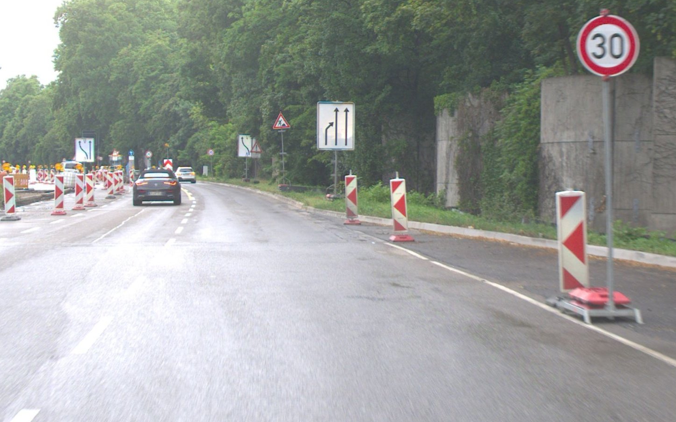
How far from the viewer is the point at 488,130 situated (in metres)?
51.4

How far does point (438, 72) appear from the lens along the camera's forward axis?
72.7m

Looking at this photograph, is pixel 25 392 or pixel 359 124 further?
pixel 359 124

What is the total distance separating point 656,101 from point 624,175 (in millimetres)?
1777

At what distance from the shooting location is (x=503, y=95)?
167 ft

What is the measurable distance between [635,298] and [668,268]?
5354mm

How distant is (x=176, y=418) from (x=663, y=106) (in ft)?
88.6

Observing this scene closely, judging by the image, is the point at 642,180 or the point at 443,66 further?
the point at 443,66

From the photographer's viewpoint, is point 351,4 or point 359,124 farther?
point 351,4

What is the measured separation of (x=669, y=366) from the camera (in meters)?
12.4

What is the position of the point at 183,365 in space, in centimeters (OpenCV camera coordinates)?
(-119, 118, 1231)

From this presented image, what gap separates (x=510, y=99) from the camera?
50.4m

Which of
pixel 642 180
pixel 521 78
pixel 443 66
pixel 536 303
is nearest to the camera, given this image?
pixel 536 303

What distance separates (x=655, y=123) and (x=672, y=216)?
501 cm

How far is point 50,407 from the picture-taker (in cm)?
1025

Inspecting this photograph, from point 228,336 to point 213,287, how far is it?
229 inches

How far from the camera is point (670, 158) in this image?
101ft

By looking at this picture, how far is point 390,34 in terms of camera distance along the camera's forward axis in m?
62.5

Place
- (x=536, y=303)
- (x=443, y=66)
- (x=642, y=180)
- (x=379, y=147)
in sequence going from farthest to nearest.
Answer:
(x=443, y=66) → (x=379, y=147) → (x=642, y=180) → (x=536, y=303)

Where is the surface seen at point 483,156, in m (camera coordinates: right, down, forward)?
(4.64, -1.74, 51.34)

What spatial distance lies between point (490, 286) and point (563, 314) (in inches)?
140

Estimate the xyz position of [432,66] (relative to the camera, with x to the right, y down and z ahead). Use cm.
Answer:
(394, -600, 6664)

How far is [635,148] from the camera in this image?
35.7 m
